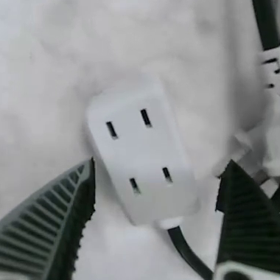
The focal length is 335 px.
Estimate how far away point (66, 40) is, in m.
0.113
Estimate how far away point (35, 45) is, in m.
0.114
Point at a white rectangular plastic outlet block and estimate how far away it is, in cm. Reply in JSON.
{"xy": [141, 150], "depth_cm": 11.7}
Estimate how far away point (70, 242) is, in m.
0.095
